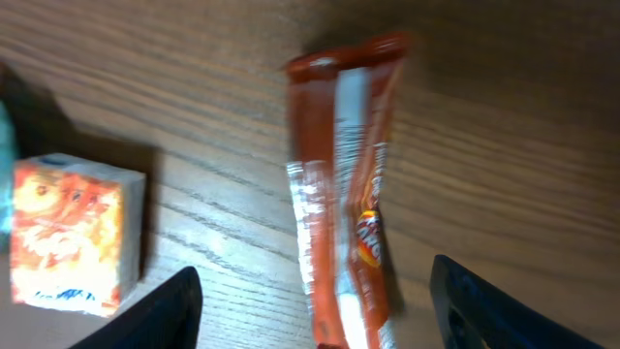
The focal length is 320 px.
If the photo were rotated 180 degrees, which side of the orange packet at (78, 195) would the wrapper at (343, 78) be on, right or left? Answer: Left
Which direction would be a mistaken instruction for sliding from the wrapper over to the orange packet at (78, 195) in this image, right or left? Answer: Right
